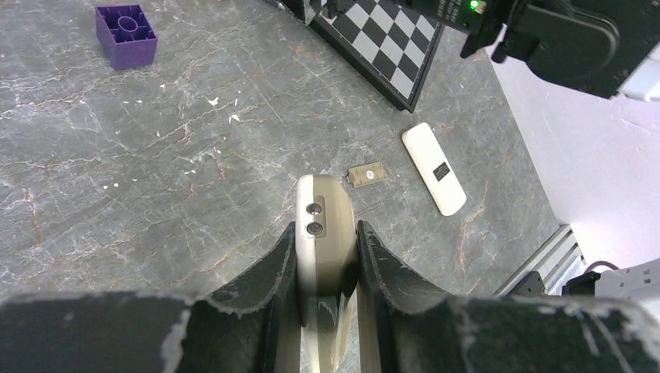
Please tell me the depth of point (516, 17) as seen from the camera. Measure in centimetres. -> 19.1 cm
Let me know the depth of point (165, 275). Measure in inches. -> 10.6 in
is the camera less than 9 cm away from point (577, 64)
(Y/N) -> N
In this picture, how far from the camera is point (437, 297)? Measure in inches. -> 2.8 in
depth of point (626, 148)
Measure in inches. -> 23.5 in
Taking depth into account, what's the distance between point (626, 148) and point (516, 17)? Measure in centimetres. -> 58.4 cm
